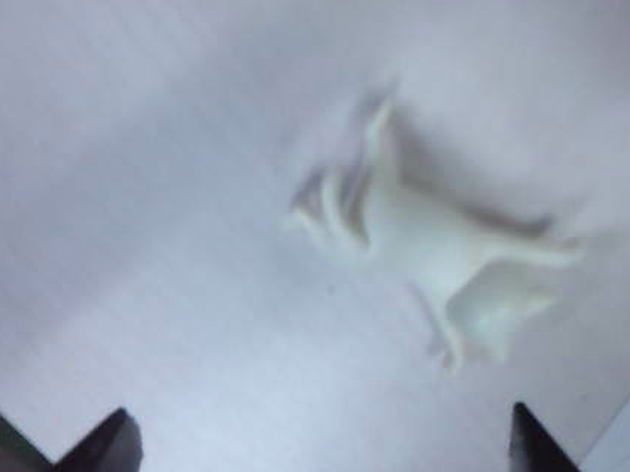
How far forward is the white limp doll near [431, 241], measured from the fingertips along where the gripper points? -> Around 2.4 inches.
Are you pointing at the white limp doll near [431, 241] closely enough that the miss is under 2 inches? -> Yes.
